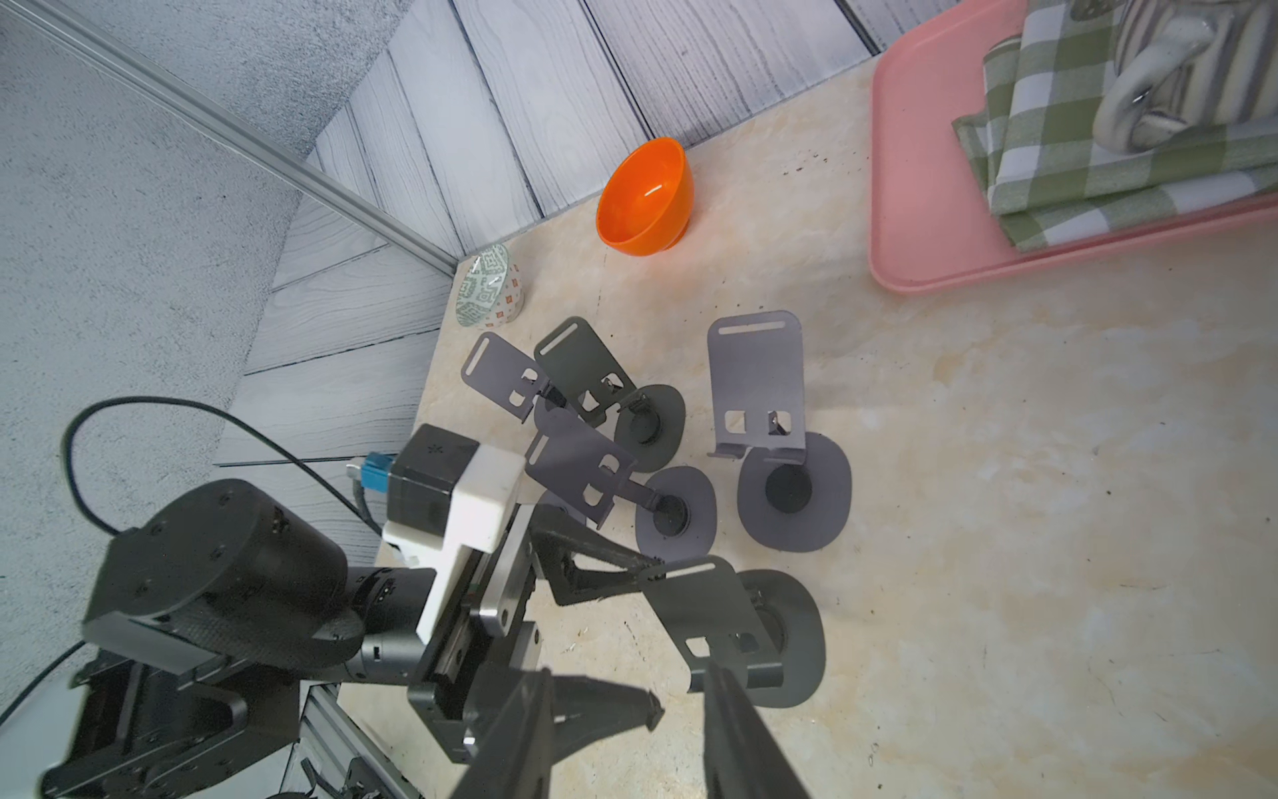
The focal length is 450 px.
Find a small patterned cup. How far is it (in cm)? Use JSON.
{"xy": [490, 297], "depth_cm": 60.8}
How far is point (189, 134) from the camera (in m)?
0.606
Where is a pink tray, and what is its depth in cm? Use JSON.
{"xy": [938, 242], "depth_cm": 31.1}
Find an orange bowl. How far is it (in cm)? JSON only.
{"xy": [641, 187], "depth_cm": 47.9}
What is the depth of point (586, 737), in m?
0.198
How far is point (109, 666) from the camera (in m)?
0.200
